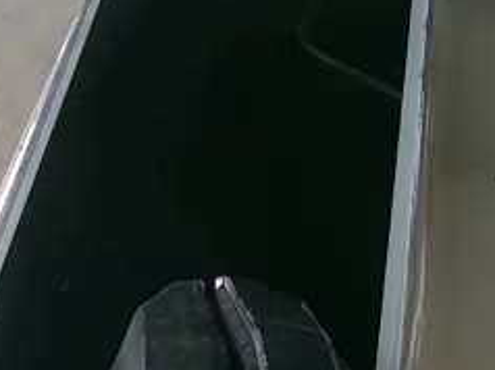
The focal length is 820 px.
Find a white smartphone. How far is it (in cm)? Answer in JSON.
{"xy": [263, 152], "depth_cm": 12.1}
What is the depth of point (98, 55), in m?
0.135
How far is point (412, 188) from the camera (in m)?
0.113
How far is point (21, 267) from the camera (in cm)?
11.4
